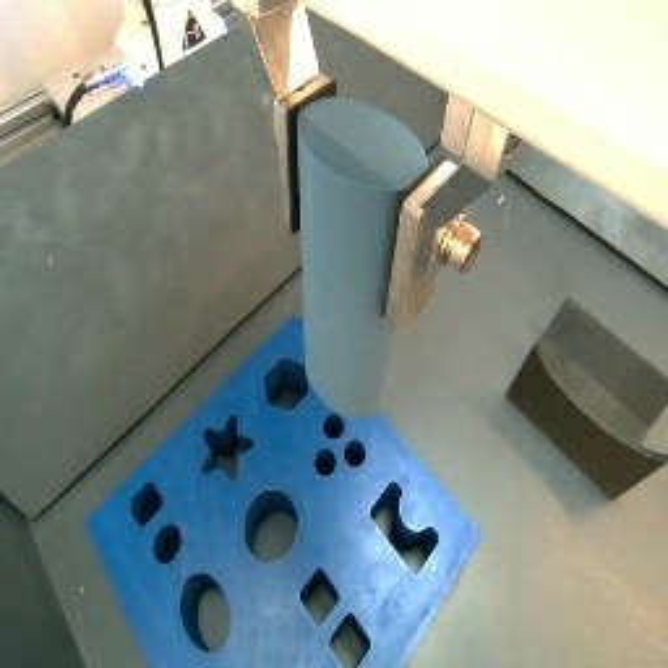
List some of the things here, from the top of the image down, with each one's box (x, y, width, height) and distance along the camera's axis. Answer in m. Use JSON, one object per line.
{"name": "dark gray curved block", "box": [509, 300, 159, 198], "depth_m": 0.394}
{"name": "blue shape sorting board", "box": [89, 318, 389, 350], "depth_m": 0.377}

